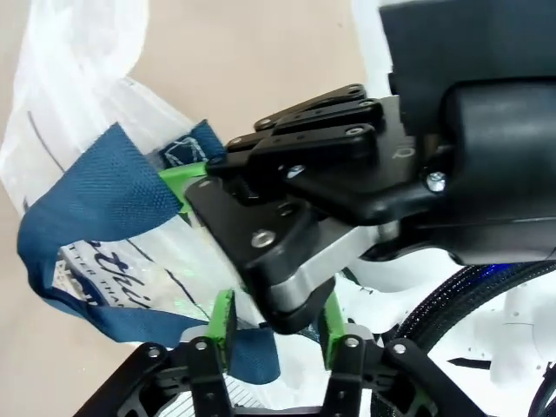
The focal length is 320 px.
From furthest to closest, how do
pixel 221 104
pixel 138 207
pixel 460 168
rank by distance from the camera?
pixel 221 104
pixel 138 207
pixel 460 168

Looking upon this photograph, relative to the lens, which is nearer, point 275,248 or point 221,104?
point 275,248

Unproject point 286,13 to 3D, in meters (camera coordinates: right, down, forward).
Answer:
(0.015, -0.338, 0.460)

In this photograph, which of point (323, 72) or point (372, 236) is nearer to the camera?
point (372, 236)

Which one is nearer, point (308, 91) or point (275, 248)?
point (275, 248)

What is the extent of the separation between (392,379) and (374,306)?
60.0 centimetres

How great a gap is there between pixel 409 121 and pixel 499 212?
33mm

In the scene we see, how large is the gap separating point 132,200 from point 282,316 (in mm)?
116

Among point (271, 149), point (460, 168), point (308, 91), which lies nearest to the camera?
point (460, 168)

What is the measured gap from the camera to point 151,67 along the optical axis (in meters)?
0.343

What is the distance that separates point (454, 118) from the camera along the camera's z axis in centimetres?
6.5

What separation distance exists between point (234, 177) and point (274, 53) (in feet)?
1.375

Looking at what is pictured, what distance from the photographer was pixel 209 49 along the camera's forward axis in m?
0.389

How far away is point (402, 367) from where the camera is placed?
8.5cm

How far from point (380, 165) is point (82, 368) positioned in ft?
1.492

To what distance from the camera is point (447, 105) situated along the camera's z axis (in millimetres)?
67

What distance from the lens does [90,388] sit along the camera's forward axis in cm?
34.9

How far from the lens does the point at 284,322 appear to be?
0.081m

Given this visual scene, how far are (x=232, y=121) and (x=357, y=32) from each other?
0.394m

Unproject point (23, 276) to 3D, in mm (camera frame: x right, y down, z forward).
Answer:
(-298, 75, 278)

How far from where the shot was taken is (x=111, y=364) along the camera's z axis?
1.219 feet

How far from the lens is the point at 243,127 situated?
456mm

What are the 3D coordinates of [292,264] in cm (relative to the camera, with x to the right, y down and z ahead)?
(0.4, 1.3, 7.6)
